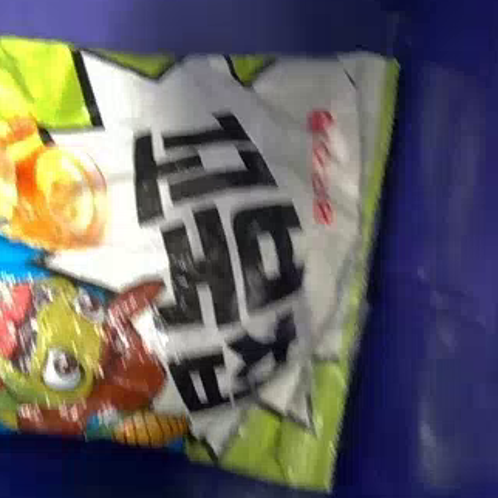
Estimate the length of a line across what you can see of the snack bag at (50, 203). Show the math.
Actual size: about 14.1 cm
Endpoints: (30, 430), (65, 45)
Apparent size = sqrt((65 - 30)^2 + (430 - 45)^2) = 387 px
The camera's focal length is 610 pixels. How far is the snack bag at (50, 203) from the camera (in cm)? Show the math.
Distance from the camera = focal length * actual size / apparent size = 610 * 14.1 / 387 = 22.2 cm
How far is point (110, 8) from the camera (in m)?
0.237
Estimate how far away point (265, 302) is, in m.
0.218
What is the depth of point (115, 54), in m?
0.228
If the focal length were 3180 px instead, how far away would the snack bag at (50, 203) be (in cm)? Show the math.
Distance from the camera = focal length * actual size / apparent size = 3180 * 14.1 / 387 = 115.9 cm
